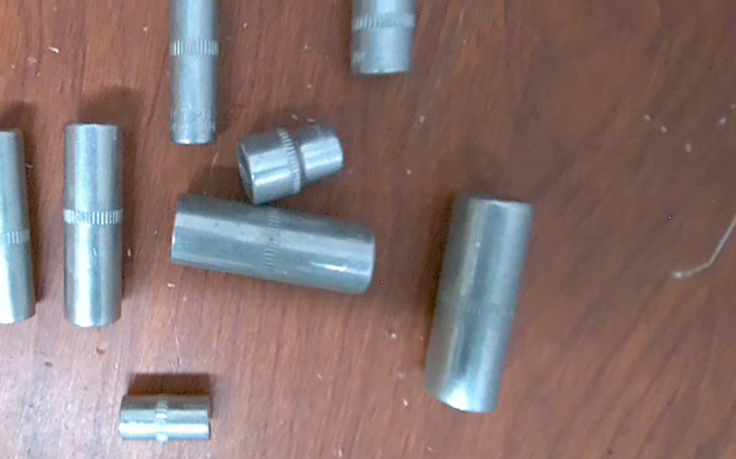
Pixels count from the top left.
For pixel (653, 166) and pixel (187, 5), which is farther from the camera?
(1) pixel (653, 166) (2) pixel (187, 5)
1
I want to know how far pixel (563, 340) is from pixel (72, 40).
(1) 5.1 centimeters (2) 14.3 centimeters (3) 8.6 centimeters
2
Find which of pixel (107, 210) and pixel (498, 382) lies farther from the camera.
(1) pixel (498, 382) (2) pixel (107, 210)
1
